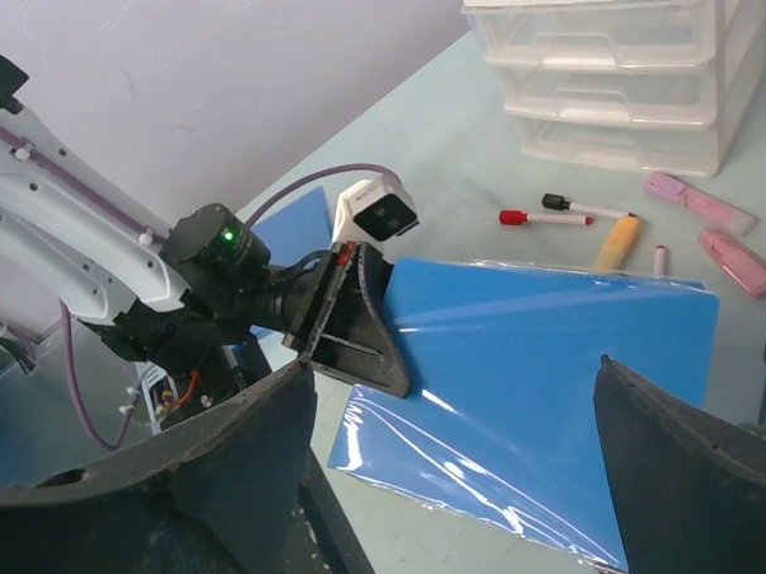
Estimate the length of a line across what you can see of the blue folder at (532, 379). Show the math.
Physical size: about 15.8 cm
Endpoints: (484, 520), (569, 273)
Size in pixels = sqrt((569 - 484)^2 + (520 - 273)^2) = 261 px
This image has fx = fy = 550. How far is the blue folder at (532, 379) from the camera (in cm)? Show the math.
Depth = focal length * physical size / size in pixels = 550 * 15.8 / 261 = 33.3 cm
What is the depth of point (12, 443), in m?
0.753
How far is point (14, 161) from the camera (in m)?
0.372
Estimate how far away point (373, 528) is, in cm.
48.6
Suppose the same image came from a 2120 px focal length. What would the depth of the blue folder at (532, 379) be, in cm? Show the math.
Depth = focal length * physical size / size in pixels = 2120 * 15.8 / 261 = 128.3 cm
